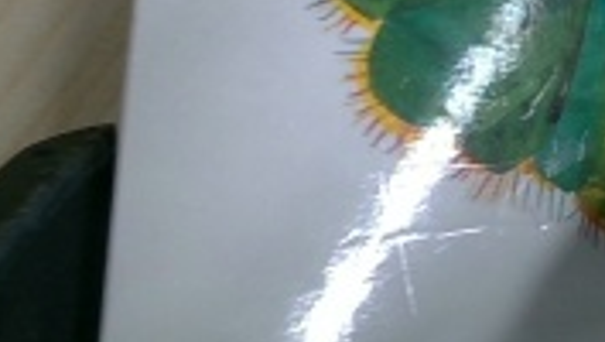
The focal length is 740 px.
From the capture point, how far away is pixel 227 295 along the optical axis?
8.0 cm

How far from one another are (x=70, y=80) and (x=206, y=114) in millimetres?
35

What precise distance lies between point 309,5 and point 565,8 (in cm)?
4.0

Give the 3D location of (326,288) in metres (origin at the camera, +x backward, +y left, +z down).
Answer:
(-0.081, -0.003, 0.013)

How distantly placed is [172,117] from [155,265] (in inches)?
0.62

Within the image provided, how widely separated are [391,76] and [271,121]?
0.015 meters

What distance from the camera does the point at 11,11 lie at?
0.350ft

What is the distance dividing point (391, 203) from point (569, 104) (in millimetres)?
31

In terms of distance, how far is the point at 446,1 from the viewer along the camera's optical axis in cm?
8.6

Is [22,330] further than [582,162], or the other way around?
[582,162]

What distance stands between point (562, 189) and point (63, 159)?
0.198ft

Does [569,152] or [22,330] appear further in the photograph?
[569,152]

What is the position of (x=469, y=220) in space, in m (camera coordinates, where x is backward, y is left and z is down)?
(-0.084, -0.019, 0.006)

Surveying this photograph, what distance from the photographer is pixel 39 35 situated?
0.352ft

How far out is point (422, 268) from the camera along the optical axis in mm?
83

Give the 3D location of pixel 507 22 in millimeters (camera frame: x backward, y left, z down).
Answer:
(-88, -25, -18)

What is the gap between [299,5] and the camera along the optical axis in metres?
0.084

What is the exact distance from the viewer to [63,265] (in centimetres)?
7.6

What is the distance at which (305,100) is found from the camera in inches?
3.28

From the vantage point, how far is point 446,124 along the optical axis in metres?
0.085
